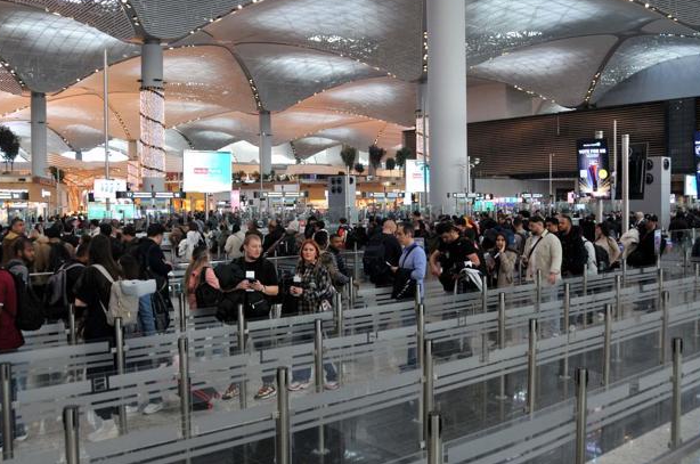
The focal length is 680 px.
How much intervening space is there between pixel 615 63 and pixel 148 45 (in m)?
29.7

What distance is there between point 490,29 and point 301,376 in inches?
1262

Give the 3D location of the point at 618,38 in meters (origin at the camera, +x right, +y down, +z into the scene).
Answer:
(15.67, -11.31, 39.33)

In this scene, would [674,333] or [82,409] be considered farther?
[674,333]

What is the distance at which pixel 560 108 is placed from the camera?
51370 mm

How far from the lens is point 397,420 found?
5073mm

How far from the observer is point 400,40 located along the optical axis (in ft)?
118

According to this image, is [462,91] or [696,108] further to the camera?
[696,108]

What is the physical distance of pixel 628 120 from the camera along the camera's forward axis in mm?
46240

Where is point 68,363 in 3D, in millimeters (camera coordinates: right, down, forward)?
(-2099, 978, 5085)

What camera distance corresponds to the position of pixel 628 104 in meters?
46.4

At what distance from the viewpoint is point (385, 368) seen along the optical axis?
6615mm

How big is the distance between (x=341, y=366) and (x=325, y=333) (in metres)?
0.85

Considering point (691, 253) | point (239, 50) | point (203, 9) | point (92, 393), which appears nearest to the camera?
point (92, 393)

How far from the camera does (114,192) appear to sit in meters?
21.5

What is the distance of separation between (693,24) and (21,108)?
152 ft

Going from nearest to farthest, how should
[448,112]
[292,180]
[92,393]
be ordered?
[92,393] → [448,112] → [292,180]

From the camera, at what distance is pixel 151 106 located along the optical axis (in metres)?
29.7

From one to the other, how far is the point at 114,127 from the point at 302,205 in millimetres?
41539

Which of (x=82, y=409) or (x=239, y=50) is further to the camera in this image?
(x=239, y=50)

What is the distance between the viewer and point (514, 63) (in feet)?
143

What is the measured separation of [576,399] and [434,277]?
640cm

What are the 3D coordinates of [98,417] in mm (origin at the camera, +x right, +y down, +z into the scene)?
(-1883, 1391, 5108)
